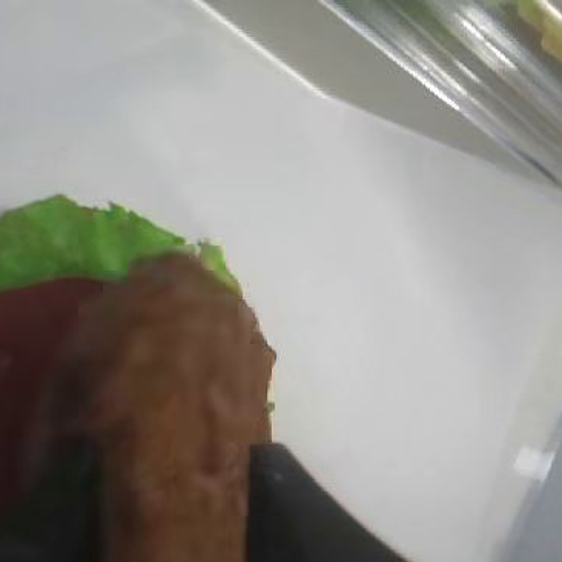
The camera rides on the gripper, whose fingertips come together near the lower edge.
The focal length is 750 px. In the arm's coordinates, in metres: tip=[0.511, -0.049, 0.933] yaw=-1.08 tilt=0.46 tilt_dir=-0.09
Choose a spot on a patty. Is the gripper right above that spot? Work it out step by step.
Patty: at (169, 386)
Where the gripper would land: (178, 551)
Offset right in the picture ~ -0.001 m
Offset up in the picture ~ 0.026 m
Picture right, in the arm's axes = (cos(yaw), sin(yaw)) = (cos(-1.08), sin(-1.08)) = (0.471, -0.882)
Picture up, in the arm's axes = (-sin(yaw), cos(yaw)) = (0.882, 0.471)
Move = offset right * picture right + offset up * picture up = -0.001 * (0.471, -0.882) + 0.026 * (0.882, 0.471) = (0.022, 0.013) m
Target = tip + move = (0.511, -0.049) + (0.022, 0.013) = (0.533, -0.036) m
Distance to move = sqrt(0.022**2 + 0.013**2) = 0.026 m
Lined up (within 0.02 m)? 0.026 >= 0.02, so no
